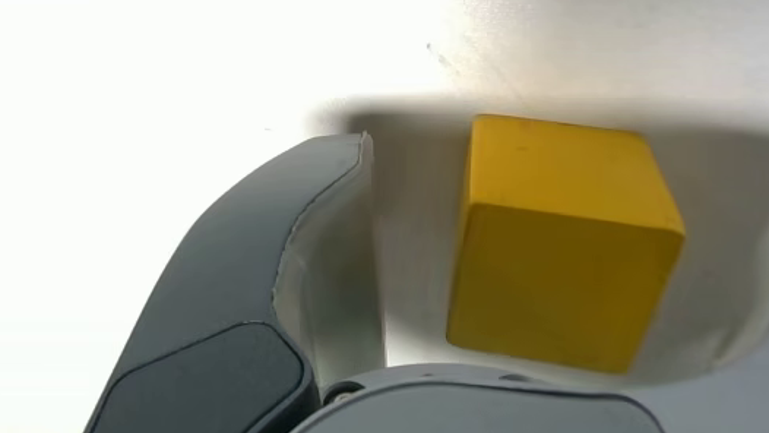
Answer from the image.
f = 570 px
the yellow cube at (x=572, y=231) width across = 4.0 centimetres.
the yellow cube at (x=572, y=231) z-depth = 10.8 centimetres.
